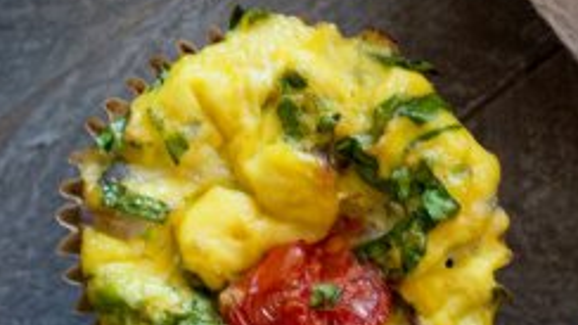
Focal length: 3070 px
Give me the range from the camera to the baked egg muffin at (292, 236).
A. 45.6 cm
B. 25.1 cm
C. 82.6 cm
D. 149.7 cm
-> A
